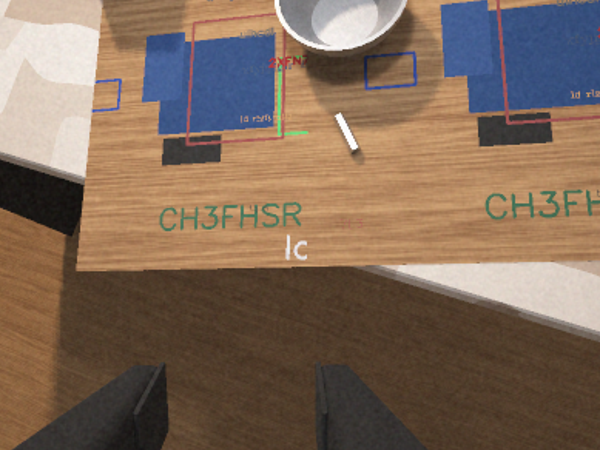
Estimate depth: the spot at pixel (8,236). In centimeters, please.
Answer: Roughly 138.7 centimeters from the viewpoint.
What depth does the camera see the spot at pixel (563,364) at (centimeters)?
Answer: 110.0 centimeters from the camera.
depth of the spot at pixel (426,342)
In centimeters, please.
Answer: Roughly 115.3 centimeters.
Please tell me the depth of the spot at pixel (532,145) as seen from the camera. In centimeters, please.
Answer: Close to 36.6 centimeters.
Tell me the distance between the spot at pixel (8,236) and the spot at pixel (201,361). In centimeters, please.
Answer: I'd say 63.0 centimeters.
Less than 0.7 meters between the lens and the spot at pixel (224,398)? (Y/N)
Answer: N
